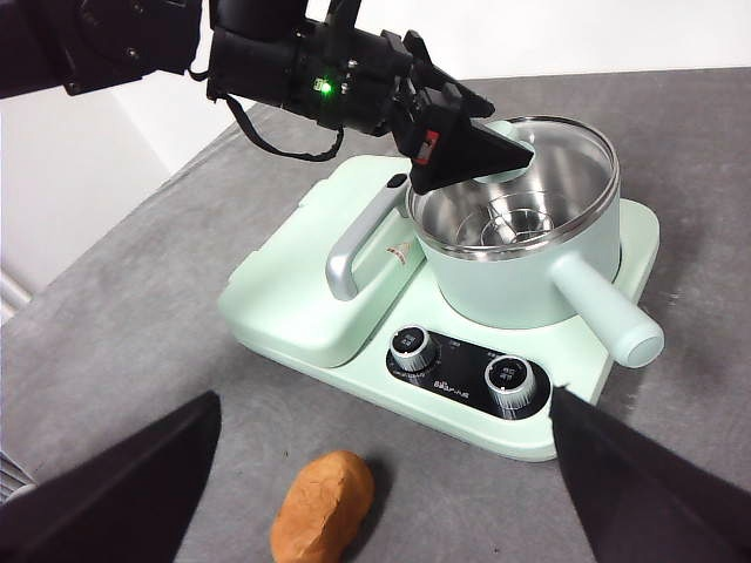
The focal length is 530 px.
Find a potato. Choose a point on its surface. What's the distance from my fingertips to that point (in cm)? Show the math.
Where the fingertips would meet: at (389, 406), depth ≈ 12.3 cm
Potato: at (326, 503), depth ≈ 37.9 cm
Ahead = object depth - fingertip depth = 37.9 - 12.3 = 25.6 cm
Right of the fingertips ≈ -4.3 cm
Down from the fingertips ≈ 13.0 cm
Total distance = √(ahead² + right² + down²) = √(25.6² + (-4.3)² + 13.0²) = 29.0 cm
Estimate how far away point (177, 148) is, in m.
1.52
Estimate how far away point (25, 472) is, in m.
0.57
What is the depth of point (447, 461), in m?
0.42
